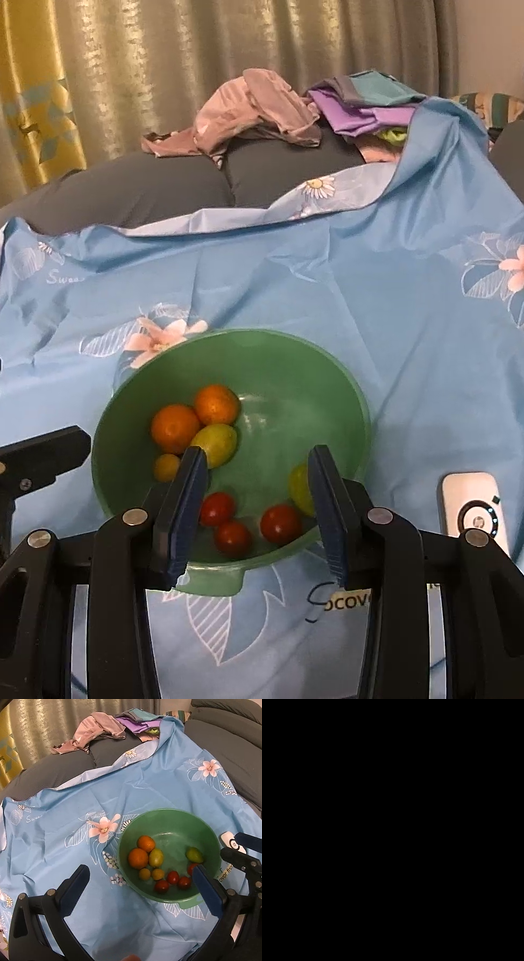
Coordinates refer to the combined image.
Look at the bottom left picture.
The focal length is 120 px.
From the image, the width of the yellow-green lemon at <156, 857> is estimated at three centimetres.
